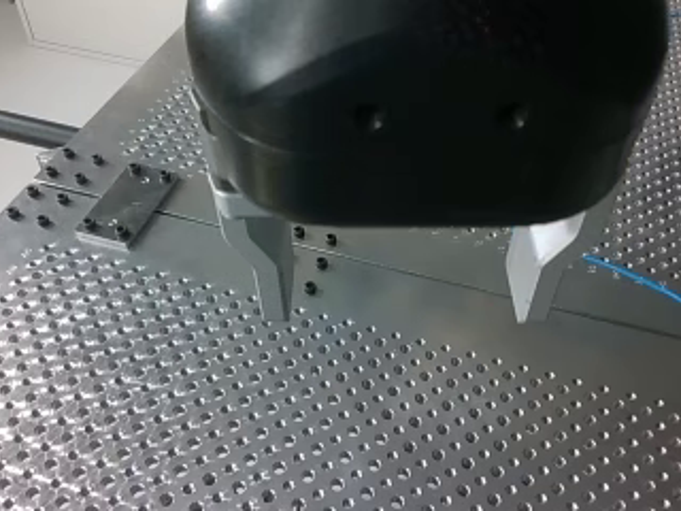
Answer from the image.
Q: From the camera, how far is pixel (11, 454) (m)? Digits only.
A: 0.422
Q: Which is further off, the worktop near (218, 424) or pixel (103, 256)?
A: pixel (103, 256)
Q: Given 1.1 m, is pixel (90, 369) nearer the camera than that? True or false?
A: true
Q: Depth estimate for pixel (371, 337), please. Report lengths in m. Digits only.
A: 0.502
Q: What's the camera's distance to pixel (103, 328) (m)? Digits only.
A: 0.495
